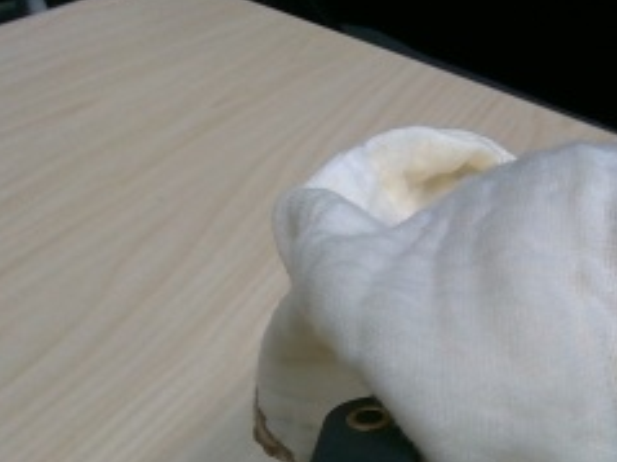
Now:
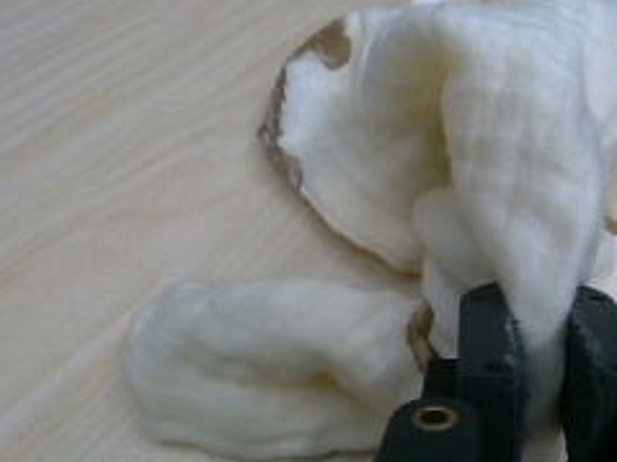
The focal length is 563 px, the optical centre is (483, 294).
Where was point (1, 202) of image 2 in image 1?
out of view
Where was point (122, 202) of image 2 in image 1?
out of view
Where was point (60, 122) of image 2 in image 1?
out of view
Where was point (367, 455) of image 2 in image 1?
out of view
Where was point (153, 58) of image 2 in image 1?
[198, 397]
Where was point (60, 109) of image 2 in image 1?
out of view
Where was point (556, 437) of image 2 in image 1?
out of view
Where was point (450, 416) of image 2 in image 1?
on the gripper
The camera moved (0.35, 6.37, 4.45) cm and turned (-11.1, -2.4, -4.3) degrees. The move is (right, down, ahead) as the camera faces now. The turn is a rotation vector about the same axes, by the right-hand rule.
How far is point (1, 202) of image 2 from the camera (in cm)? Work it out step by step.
Same point in image 1: out of view, so can't triangulate
Estimated depth ≈ 14.2 cm
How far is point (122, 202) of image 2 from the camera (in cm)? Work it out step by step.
Same point in image 1: out of view, so can't triangulate
Estimated depth ≈ 14.8 cm
